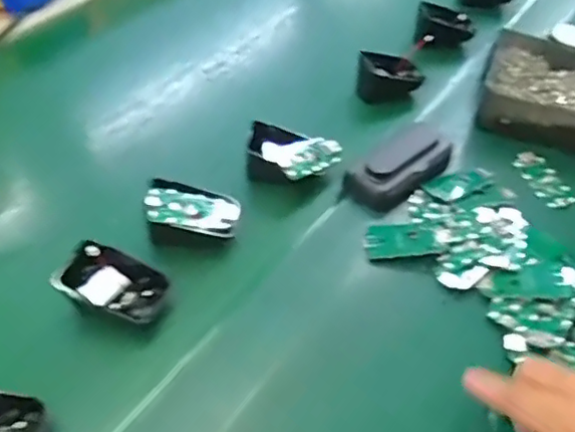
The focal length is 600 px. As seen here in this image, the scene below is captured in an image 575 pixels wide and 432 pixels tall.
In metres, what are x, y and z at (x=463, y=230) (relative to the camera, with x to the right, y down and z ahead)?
(0.141, 0.012, 0.477)

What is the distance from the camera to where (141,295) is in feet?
1.400

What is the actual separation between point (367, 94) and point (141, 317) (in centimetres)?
31.9

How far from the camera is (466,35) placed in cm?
66.6

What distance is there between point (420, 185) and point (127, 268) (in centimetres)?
25.2

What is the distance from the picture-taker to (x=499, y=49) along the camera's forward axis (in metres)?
0.609

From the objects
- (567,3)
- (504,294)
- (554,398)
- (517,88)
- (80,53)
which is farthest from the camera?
(567,3)

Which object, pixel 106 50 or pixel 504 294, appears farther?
pixel 106 50

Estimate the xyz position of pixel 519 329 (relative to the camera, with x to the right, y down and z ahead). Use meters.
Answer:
(0.166, 0.081, 0.425)

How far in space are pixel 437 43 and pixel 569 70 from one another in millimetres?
145

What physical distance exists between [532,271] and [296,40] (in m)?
0.387

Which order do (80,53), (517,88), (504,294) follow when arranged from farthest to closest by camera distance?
(80,53) > (517,88) > (504,294)

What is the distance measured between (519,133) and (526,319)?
0.213 m

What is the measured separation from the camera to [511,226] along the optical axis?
48.8 centimetres

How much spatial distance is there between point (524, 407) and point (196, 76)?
458 millimetres

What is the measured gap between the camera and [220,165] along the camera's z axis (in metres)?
0.654

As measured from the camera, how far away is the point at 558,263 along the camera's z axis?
1.525 feet

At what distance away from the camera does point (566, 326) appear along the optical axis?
1.364ft

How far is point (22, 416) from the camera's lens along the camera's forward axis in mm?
366

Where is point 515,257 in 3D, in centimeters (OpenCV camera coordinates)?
(17.4, 3.2, 45.3)

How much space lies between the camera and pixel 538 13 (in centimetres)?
106.2

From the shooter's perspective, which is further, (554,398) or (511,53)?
(511,53)
